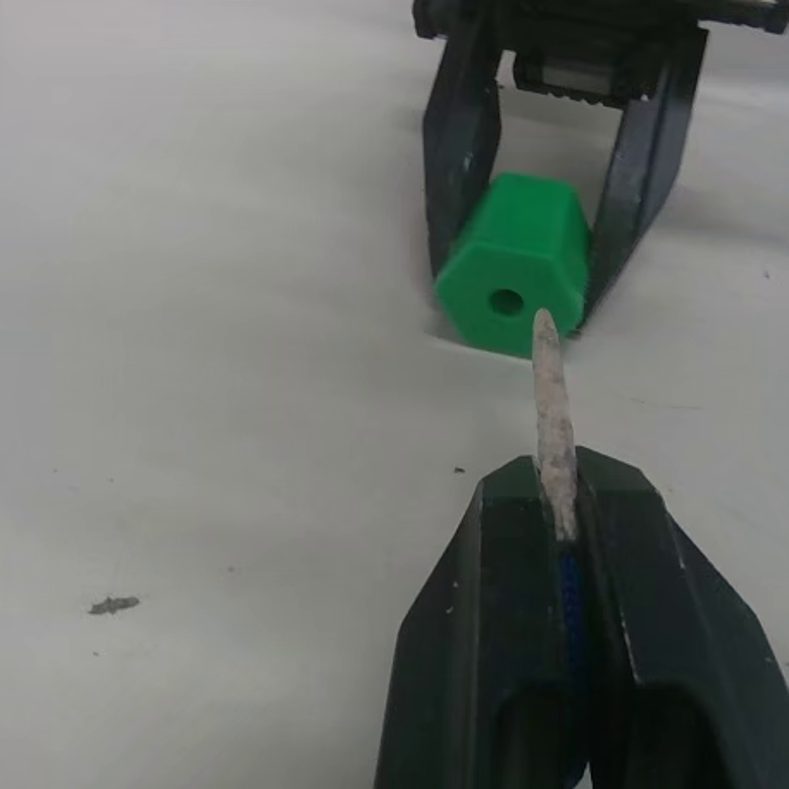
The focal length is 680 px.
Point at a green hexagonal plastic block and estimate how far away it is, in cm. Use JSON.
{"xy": [517, 262], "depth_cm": 14.8}
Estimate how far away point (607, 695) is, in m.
0.061
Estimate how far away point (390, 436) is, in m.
0.144
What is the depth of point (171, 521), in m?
0.130
